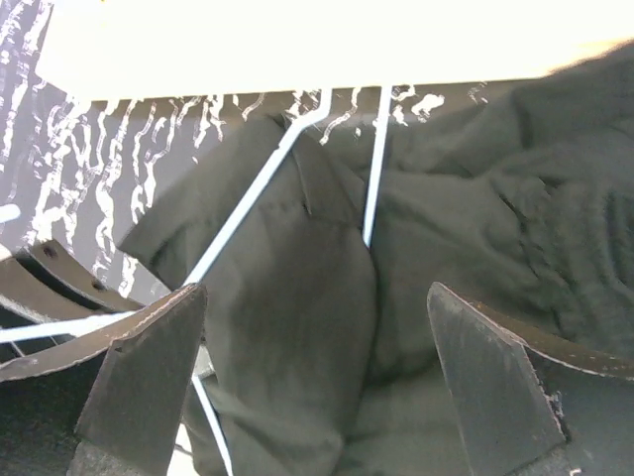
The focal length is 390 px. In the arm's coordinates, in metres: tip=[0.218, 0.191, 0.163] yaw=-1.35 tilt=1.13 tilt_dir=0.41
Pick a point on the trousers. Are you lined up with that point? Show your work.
Trousers: pixel (298, 317)
Spot straight below the gripper: (375, 306)
Gap right in the picture: about -0.033 m
Gap up in the picture: about -0.007 m
Picture right, in the arm's axes = (cos(yaw), sin(yaw)) = (cos(-1.35), sin(-1.35)) = (0.219, -0.976)
Picture up, in the arm's axes = (-sin(yaw), cos(yaw)) = (0.976, 0.219)
Move = gap right * picture right + gap up * picture up = -0.033 * (0.219, -0.976) + (-0.007) * (0.976, 0.219) = (-0.014, 0.031) m
New position = tip + move = (0.218, 0.191) + (-0.014, 0.031) = (0.204, 0.222) m
Distance to move = sqrt((-0.014)^2 + 0.031^2) = 0.034 m
Lined up (within 0.02 m)? 0.034 >= 0.02, so no
